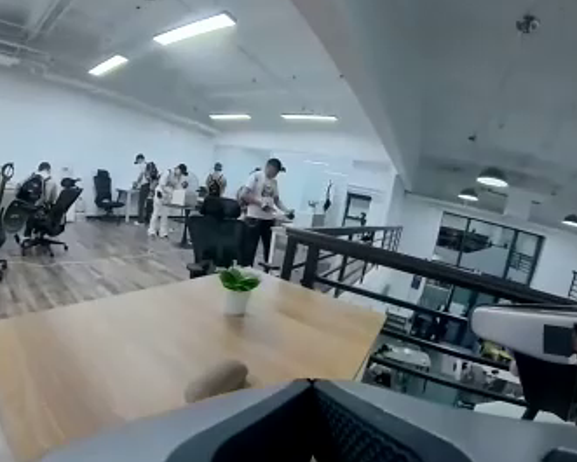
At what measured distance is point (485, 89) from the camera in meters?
2.97

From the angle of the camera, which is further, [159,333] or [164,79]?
[164,79]

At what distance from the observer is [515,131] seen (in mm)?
3763

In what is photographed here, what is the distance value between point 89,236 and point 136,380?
4751mm

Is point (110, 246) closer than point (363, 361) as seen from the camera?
No

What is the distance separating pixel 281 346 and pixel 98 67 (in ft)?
16.85

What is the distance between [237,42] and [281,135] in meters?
2.68

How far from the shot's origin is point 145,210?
18.802 feet

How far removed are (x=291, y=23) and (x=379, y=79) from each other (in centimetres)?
232.9

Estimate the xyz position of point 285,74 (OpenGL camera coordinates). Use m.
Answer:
(-0.118, 3.092, -4.811)

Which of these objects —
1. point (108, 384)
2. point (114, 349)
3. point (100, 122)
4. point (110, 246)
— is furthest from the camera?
point (100, 122)

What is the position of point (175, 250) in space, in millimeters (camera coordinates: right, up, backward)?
(-1950, -315, -4391)

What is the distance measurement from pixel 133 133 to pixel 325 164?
4.54 metres

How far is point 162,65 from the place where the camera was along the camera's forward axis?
15.411ft

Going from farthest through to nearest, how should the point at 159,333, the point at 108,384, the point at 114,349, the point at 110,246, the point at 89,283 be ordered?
the point at 110,246, the point at 89,283, the point at 159,333, the point at 114,349, the point at 108,384

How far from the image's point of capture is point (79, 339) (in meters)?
0.58

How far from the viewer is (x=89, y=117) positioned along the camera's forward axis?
182.90 inches

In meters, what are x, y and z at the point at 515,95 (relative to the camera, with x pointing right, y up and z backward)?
(3.213, 2.058, -2.794)

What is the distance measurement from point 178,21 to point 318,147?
3816 mm

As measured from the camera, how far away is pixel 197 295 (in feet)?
3.26

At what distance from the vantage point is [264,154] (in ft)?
21.09

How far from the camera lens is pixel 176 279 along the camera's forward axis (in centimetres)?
311.9

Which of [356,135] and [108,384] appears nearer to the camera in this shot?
[108,384]
